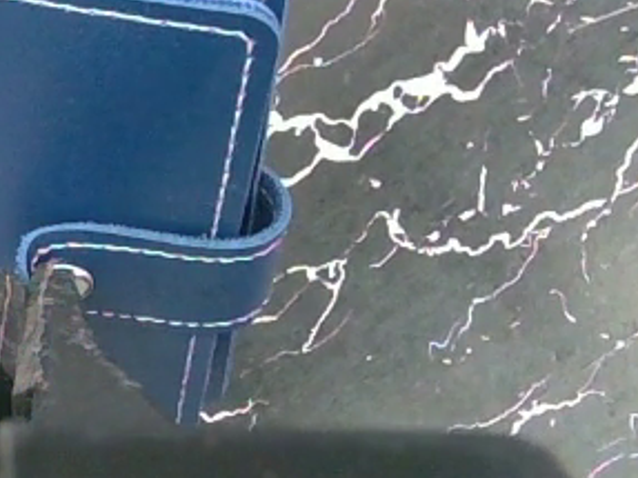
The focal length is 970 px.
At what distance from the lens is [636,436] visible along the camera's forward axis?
1.219 ft

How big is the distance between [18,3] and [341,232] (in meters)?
0.303

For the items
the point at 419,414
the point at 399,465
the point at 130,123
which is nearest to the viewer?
the point at 399,465

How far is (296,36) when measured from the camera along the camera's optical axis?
17.10 inches

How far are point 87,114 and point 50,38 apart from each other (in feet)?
0.039

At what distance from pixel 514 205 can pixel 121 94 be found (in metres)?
0.290

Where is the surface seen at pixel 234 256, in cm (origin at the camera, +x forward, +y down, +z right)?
(13.6, 0.2, -1.2)

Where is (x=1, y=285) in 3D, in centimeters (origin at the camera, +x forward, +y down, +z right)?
(12.6, 0.7, -4.3)

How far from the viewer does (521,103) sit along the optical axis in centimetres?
40.2

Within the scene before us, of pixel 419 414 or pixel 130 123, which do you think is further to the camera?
pixel 419 414

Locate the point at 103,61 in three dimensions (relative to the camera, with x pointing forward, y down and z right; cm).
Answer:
(12.0, -2.3, -2.7)

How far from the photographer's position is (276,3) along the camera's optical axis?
12.9 centimetres

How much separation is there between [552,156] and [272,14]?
290 mm

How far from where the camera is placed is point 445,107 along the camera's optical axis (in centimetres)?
41.0

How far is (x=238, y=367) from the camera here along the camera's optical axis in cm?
41.6

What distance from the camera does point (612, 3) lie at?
0.398m

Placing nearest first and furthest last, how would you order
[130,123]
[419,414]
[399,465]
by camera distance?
[399,465], [130,123], [419,414]

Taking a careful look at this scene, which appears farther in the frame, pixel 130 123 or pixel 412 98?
pixel 412 98

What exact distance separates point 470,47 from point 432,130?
0.037 m

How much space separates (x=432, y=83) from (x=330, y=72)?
1.71 inches

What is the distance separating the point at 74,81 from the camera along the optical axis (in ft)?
0.399

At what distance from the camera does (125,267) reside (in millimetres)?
136
